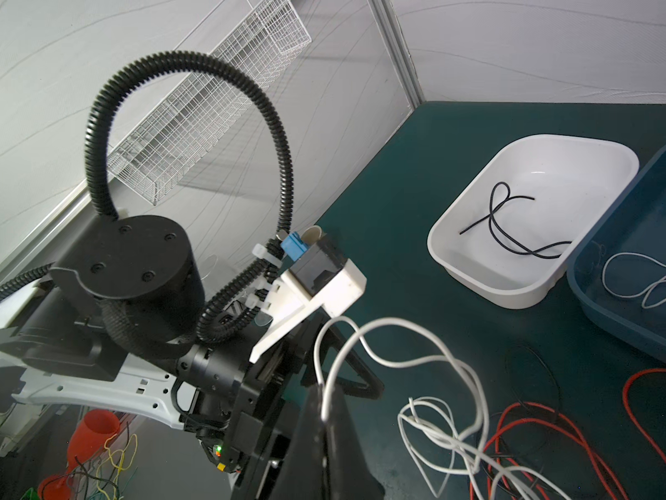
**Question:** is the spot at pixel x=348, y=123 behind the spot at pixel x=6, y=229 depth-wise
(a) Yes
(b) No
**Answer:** (a)

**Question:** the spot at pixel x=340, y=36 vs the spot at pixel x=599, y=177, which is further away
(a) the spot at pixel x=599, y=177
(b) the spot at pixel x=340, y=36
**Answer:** (b)

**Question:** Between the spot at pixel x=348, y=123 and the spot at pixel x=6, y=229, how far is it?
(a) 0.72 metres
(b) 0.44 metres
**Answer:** (a)

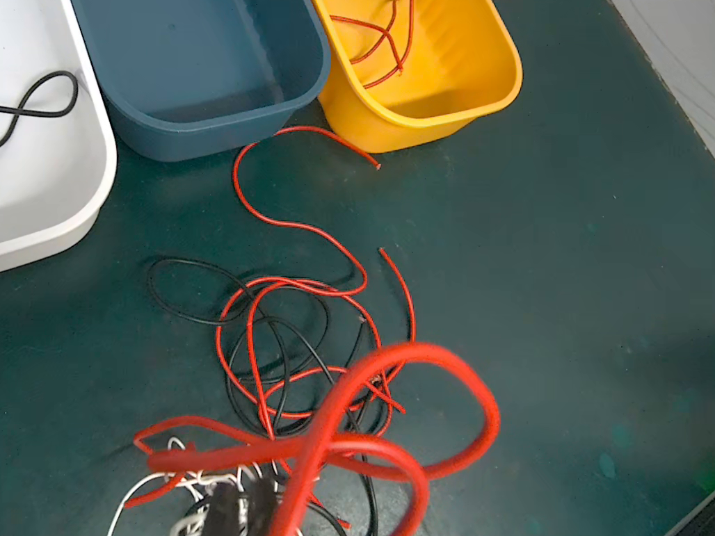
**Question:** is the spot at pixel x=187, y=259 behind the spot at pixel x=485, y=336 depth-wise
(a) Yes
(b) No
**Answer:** (b)

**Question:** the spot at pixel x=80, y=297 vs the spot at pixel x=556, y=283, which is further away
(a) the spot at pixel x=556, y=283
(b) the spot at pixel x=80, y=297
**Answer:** (a)

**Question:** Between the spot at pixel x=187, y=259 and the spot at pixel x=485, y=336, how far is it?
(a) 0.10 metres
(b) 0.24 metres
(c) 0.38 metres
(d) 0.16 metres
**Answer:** (b)

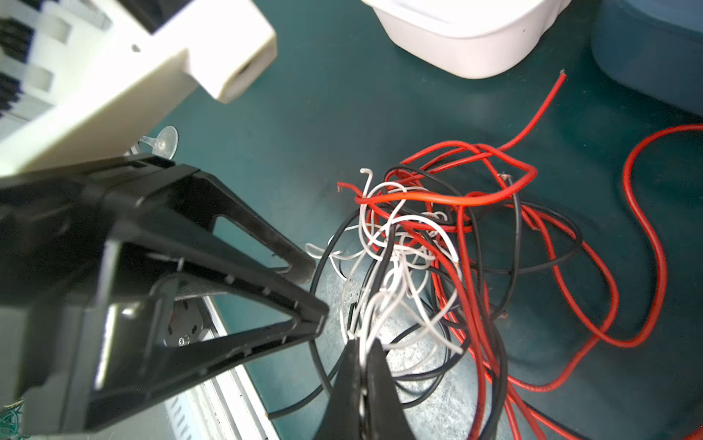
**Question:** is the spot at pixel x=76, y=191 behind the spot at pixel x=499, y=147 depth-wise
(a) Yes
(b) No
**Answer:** (b)

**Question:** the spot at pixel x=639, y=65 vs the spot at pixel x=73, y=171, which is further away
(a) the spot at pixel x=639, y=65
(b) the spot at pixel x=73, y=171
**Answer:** (a)

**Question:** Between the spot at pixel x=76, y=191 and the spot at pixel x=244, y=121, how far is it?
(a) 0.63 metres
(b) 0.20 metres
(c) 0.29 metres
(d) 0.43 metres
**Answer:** (c)

